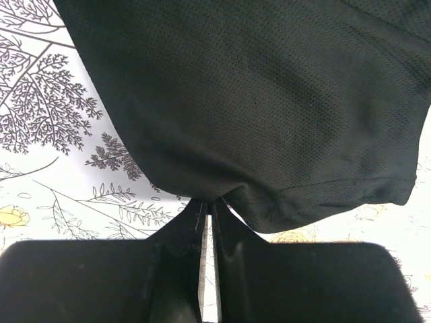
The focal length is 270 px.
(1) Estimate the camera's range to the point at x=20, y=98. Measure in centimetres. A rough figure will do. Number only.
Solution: 11
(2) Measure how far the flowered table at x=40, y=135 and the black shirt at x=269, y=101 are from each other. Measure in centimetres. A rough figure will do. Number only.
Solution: 11
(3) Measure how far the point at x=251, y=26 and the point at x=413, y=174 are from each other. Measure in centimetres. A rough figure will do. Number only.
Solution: 13
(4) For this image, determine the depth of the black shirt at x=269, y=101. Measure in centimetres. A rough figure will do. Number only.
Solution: 12
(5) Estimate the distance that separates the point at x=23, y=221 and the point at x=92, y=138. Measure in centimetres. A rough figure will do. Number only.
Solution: 8
